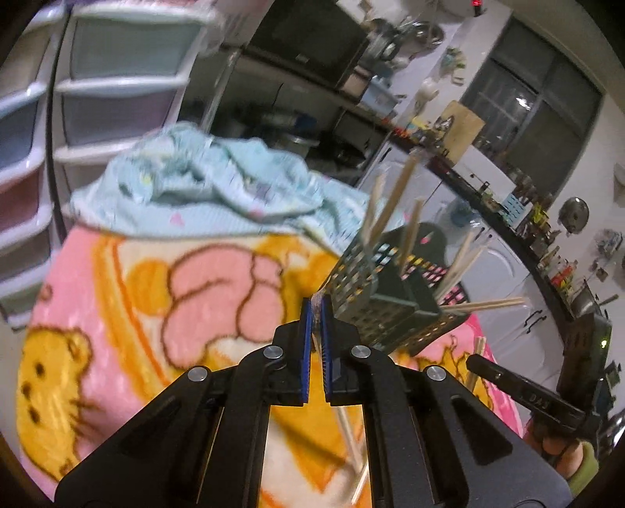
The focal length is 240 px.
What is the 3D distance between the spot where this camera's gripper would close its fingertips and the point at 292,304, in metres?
0.161

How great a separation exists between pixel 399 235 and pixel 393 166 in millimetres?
1315

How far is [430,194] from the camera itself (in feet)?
4.285

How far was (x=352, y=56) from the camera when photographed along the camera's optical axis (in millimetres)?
626

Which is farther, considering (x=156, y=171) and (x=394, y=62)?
(x=394, y=62)

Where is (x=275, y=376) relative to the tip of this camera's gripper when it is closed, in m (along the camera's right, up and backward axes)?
(-0.011, -0.006, 0.062)

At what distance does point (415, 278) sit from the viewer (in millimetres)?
285

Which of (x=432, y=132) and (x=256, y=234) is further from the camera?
(x=432, y=132)

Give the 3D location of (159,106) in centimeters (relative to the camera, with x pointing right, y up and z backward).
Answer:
(-36.9, 34.3, -42.0)

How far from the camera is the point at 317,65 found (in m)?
0.584

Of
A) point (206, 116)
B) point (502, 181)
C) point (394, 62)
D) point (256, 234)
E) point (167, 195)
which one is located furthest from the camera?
point (502, 181)

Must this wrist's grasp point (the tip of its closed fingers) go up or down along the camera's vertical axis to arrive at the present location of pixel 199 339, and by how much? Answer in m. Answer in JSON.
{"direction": "down", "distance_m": 0.052}

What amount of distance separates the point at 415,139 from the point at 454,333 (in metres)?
1.714

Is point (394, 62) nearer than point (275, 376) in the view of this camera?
No

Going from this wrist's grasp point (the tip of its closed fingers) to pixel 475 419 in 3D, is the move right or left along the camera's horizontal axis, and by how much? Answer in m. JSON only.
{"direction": "right", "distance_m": 0.046}

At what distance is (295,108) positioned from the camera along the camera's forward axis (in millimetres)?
1149

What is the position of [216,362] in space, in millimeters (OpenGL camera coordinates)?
(-89, -105, -193)

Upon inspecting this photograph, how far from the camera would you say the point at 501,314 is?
1111 mm

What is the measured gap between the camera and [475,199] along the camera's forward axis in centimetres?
115.4

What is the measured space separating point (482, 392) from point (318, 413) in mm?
357

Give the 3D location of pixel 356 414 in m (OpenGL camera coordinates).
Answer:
(0.048, -0.178, -0.212)

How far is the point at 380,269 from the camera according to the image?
0.278 m

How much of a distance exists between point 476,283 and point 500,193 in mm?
791

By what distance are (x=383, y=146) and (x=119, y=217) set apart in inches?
58.00

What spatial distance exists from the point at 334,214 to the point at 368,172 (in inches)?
46.55

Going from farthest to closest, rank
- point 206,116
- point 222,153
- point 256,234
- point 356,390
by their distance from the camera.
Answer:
point 206,116
point 222,153
point 256,234
point 356,390

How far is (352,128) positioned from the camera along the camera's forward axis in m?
1.450
